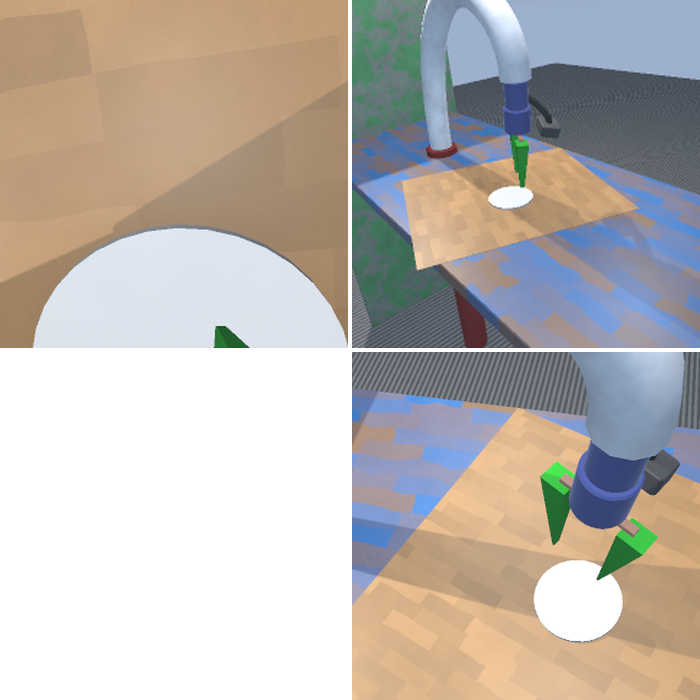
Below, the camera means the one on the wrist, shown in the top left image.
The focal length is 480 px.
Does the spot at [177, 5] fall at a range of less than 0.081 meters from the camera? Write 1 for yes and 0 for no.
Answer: 0
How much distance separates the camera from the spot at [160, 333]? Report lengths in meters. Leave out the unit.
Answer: 0.147
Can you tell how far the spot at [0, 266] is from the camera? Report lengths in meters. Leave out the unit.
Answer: 0.149
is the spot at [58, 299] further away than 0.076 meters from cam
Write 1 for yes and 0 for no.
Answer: 1
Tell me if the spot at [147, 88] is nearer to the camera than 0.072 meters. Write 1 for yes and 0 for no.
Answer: 0
